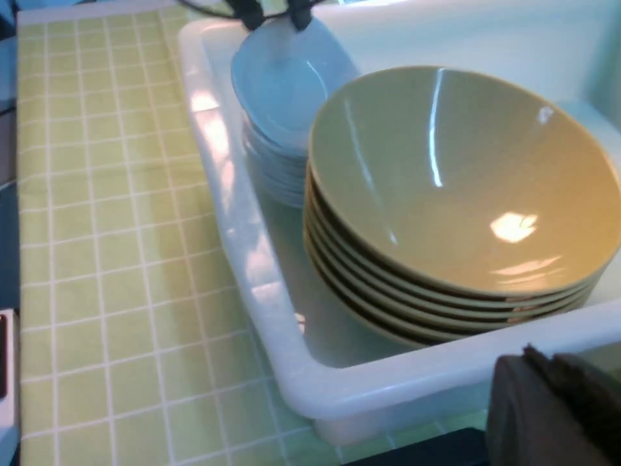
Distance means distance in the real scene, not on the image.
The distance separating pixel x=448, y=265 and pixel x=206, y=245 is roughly 0.24 metres.
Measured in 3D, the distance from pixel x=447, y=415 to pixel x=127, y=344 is 0.26 metres.
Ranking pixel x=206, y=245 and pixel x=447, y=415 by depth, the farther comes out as pixel x=206, y=245.
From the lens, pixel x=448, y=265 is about 0.42 metres away.
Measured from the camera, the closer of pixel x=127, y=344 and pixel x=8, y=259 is pixel x=127, y=344.
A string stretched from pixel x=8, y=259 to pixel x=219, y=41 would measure 0.29 metres.
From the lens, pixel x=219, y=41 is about 0.56 metres away.
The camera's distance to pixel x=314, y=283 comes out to 0.53 metres.
